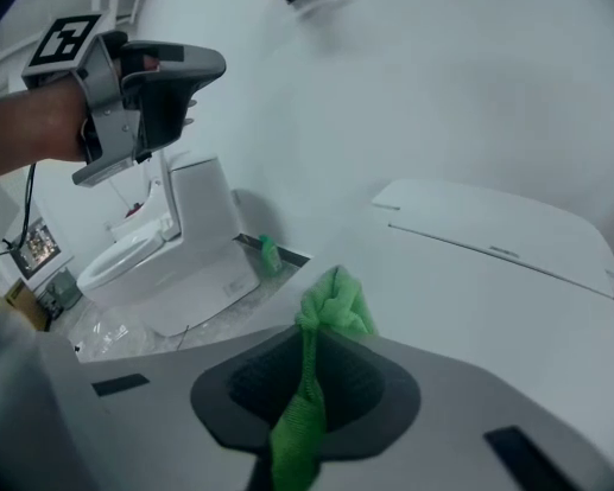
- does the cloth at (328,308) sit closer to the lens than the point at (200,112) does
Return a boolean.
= true
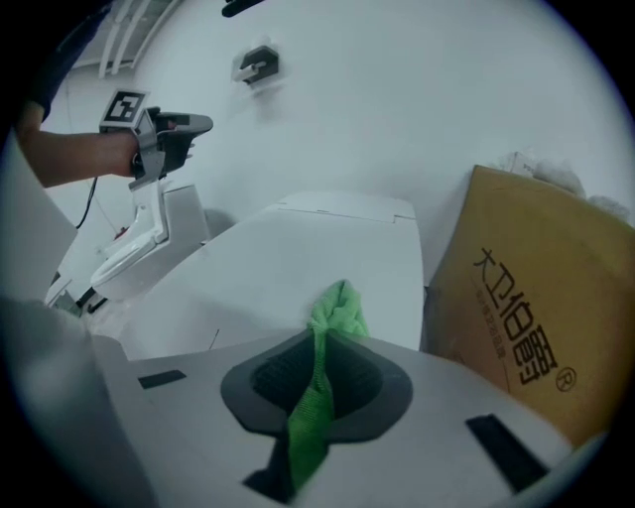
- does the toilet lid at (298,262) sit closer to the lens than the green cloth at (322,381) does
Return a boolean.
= false
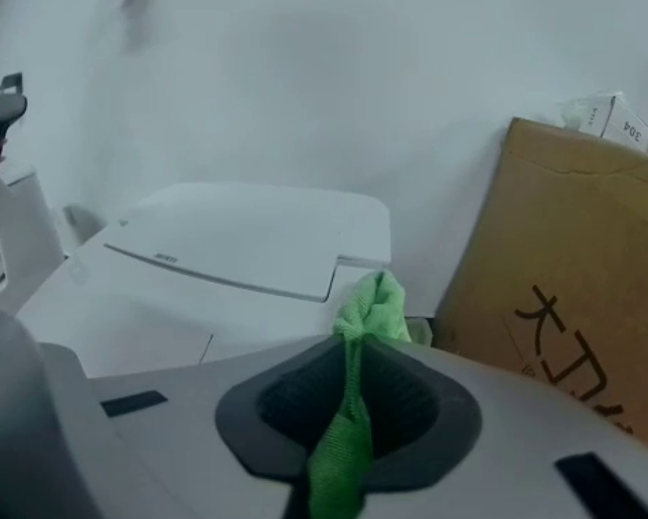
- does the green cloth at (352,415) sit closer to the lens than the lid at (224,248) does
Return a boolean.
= true
